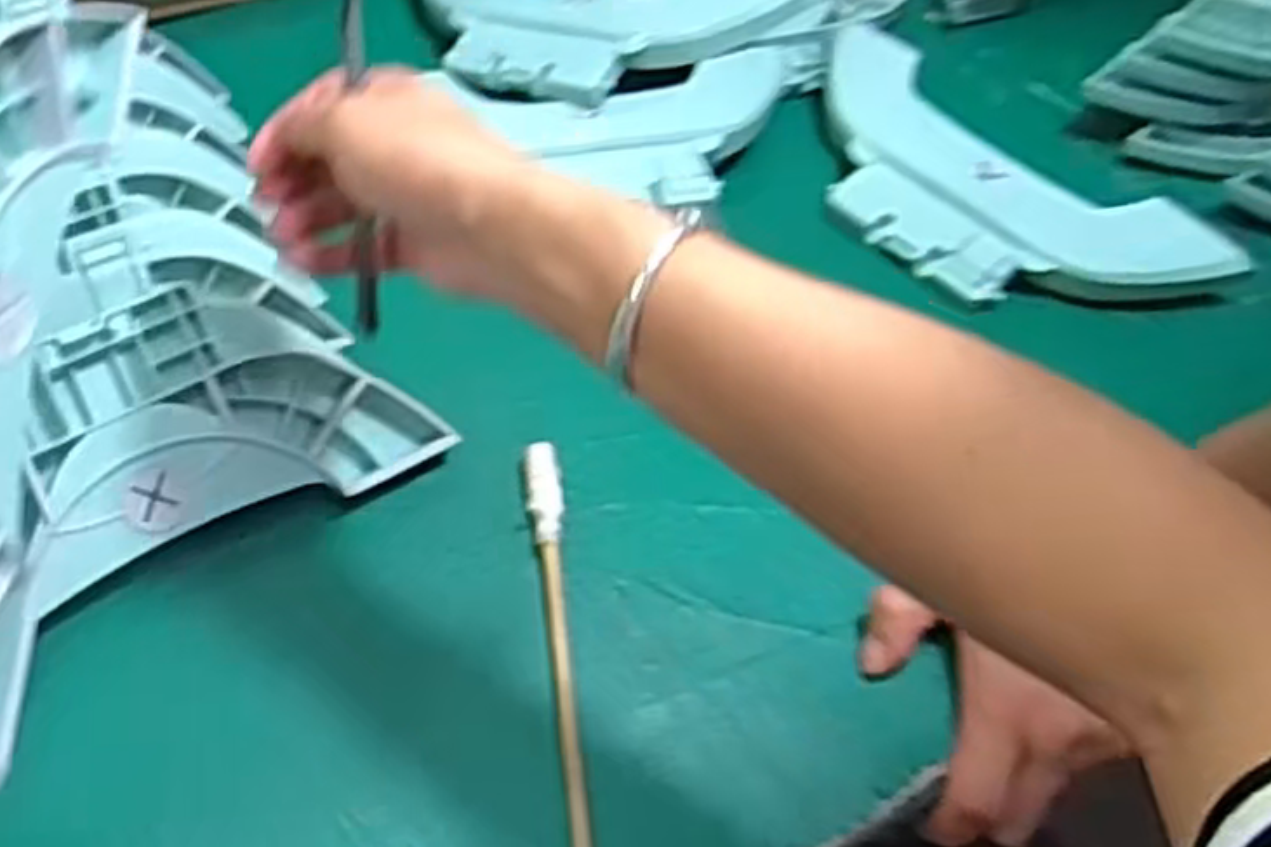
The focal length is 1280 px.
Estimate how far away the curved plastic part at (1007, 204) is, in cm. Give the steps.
Opposite edges: (832, 35), (1242, 277)
Physical span ≈ 25.7 cm
Span in the image = √((1242 − 832)² + (277 − 35)²) = 476 px
Depth = focal length × physical span ÷ span in the image = 1280 × 25.7 ÷ 476 = 69.1 cm
